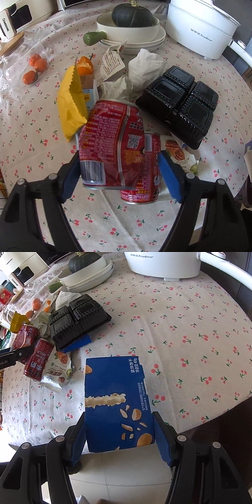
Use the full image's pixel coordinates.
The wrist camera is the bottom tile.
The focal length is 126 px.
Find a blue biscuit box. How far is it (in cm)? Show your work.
Position in the image: (116, 402)
Edges: (85, 406), (148, 401)
Apparent size = √((148 − 85)² + (406 − 401)²) = 63 px
Real size ≈ 5.7 cm
Distance = focal length × real size / apparent size = 126 × 5.7 / 63 = 11.4 cm
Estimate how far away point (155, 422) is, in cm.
10.1
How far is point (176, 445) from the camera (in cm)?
7.2
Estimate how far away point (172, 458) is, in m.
0.062
